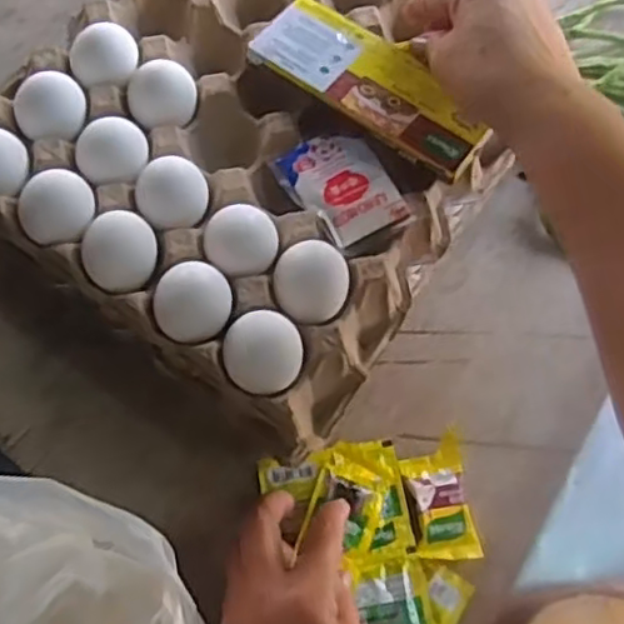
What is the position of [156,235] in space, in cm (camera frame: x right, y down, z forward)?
(-8.8, -4.4, 44.6)

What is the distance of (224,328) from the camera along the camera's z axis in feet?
1.404

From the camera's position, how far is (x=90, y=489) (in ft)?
1.672

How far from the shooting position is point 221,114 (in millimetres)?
486

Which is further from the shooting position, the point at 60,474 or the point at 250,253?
the point at 60,474

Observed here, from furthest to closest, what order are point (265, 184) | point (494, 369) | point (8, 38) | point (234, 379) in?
point (8, 38) → point (494, 369) → point (265, 184) → point (234, 379)

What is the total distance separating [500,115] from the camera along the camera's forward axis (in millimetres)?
390

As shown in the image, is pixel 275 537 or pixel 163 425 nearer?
pixel 275 537

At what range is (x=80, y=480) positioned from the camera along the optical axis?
0.512 meters

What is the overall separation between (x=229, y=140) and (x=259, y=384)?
16.2 centimetres

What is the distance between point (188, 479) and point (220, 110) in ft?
0.764

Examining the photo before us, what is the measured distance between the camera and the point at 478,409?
0.535 meters

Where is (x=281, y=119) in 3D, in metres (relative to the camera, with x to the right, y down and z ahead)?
(-0.018, -0.116, 0.469)

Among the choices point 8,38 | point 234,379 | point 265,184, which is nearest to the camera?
point 234,379

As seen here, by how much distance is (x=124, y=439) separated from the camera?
0.518 meters

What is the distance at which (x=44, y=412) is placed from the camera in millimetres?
520

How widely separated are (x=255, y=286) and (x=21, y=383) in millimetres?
194

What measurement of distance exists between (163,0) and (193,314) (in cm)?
23.4

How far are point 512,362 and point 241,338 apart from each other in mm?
204

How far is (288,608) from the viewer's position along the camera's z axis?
0.403 metres

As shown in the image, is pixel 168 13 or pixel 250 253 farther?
pixel 168 13

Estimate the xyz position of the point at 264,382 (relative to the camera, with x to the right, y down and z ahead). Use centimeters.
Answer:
(-2.6, 3.6, 42.7)

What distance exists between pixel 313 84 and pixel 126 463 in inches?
10.46
